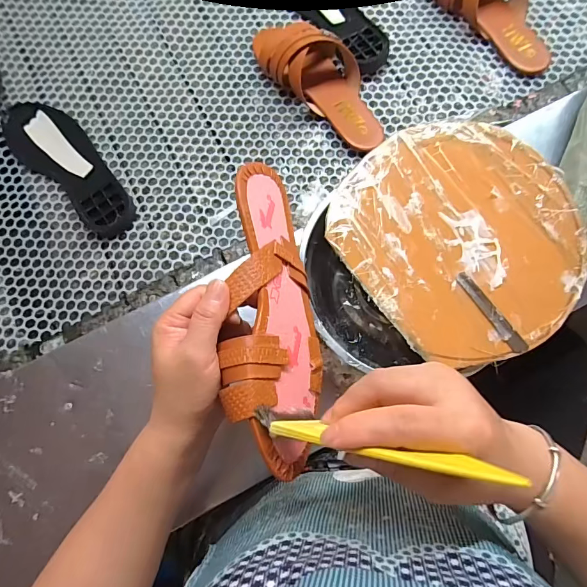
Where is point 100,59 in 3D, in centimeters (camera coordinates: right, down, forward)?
(-28.7, -34.8, 56.6)

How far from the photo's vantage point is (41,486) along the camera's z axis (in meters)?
0.420

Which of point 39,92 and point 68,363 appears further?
point 39,92

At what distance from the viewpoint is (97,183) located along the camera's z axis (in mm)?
505

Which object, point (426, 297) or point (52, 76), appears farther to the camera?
point (52, 76)

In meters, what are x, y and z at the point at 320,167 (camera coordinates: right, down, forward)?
(0.036, -0.169, 0.510)

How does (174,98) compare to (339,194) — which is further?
(174,98)

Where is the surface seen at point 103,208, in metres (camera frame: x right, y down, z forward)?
(-0.248, -0.111, 0.496)

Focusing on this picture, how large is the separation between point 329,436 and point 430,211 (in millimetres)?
270

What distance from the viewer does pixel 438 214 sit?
0.388m

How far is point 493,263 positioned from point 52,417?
1.649 feet

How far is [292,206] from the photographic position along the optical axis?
1.332ft

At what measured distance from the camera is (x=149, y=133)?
1.758 ft

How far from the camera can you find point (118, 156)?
0.529 m

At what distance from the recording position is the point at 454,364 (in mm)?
354

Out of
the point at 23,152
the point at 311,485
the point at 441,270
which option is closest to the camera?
the point at 311,485

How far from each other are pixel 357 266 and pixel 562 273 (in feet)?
0.658

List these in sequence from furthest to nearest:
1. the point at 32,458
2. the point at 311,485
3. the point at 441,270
the point at 32,458 > the point at 441,270 > the point at 311,485

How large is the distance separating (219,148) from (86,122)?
197 millimetres

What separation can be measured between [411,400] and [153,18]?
0.664 meters

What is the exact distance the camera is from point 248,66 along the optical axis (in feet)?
1.818

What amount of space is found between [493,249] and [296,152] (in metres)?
0.282

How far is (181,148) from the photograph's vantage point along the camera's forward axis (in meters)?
0.529
